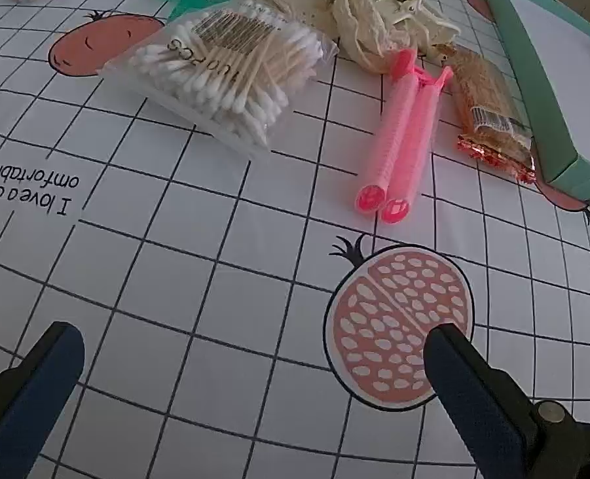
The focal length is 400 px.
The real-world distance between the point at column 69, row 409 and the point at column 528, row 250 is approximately 0.21 m.
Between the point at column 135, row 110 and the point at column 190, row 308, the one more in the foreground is the point at column 190, row 308.
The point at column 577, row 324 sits 0.17 m from the camera.
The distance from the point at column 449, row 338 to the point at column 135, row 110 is 0.16 m.
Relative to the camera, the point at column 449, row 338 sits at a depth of 0.10 m.
